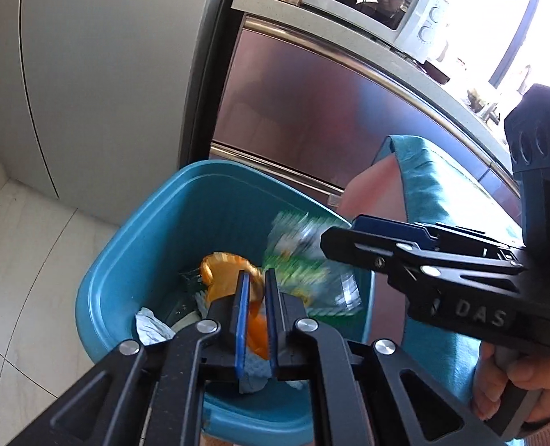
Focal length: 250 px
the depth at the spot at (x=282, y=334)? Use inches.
It's about 3.1 in away.

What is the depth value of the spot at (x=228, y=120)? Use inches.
The camera is 21.2 in from the spot at (x=228, y=120).

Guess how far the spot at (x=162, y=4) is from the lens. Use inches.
10.2 in from the camera.

